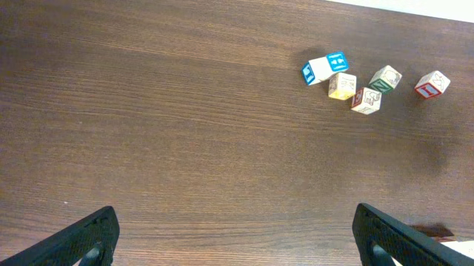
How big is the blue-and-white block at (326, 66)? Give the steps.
Physical size ≈ 7.1 cm
Endpoints: (303, 76), (345, 59)
Apparent size = √((345 - 303)² + (76 - 59)²) = 45 px
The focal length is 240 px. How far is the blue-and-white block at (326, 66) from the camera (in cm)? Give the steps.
Distance from the camera = focal length × physical size / apparent size = 240 × 7.1 / 45 = 37.9 cm
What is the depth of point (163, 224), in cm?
32.0
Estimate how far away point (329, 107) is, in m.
0.392
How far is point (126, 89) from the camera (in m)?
0.353
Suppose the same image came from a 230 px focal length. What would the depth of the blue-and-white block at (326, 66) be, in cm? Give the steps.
Distance from the camera = focal length × physical size / apparent size = 230 × 7.1 / 45 = 36.3 cm
